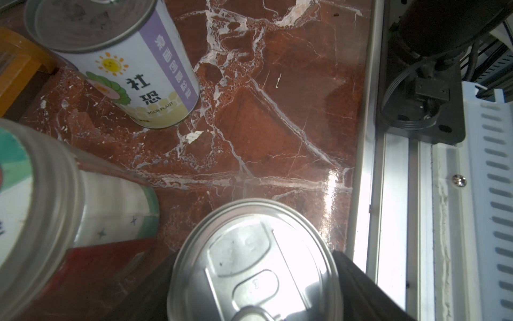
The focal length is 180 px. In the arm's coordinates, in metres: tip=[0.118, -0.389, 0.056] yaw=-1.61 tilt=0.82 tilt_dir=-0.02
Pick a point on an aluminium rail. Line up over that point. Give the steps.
Aluminium rail: pixel (389, 194)
Spot straight below the gripper: (255, 261)
Offset right in the picture ≈ 0.112 m
Offset up in the picture ≈ 0.040 m
Picture right, in the arm's axes = (cos(yaw), sin(yaw)) = (cos(-1.61), sin(-1.61)) = (-0.039, -0.999)
Picture up, in the arm's axes = (-sin(yaw), cos(yaw)) = (0.999, -0.039)
Move = offset right × picture right + offset up × picture up = 0.112 × (-0.039, -0.999) + 0.040 × (0.999, -0.039) = (0.036, -0.113) m
New position = tip + move = (0.118, -0.389) + (0.036, -0.113) = (0.154, -0.502) m
Distance to move = √(0.036² + (-0.113)²) = 0.119 m
Already lined up (within 0.02 m)? 0.119 ≥ 0.02, so no
